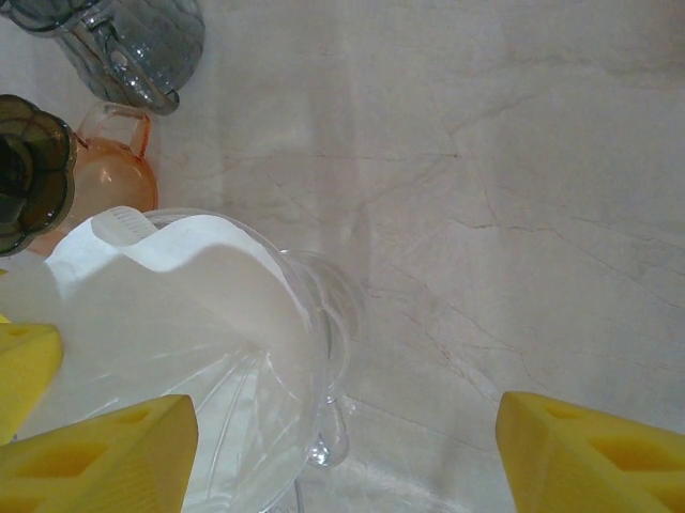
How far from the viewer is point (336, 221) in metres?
0.308

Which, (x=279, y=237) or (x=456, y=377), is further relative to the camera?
(x=279, y=237)

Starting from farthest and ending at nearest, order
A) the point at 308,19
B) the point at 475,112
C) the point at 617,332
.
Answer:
1. the point at 308,19
2. the point at 475,112
3. the point at 617,332

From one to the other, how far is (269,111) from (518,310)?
233mm

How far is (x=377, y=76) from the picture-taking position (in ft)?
1.027

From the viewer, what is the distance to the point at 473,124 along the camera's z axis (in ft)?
0.979

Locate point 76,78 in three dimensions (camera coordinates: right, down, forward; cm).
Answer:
(-22.3, -15.4, 35.6)

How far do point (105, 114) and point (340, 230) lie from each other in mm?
175

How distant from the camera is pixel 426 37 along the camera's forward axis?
310mm

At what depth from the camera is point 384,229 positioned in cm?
30.2

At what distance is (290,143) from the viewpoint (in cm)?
31.9

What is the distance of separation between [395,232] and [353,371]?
0.337 ft

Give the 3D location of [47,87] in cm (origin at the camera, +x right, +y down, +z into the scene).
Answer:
(-25.0, -14.8, 35.9)

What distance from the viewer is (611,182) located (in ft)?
0.919

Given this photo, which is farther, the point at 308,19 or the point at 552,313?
the point at 308,19

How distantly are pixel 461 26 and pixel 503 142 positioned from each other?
0.094m

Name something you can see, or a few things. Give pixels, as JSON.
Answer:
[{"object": "filter", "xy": [183, 282]}]

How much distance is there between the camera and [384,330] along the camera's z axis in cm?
29.5
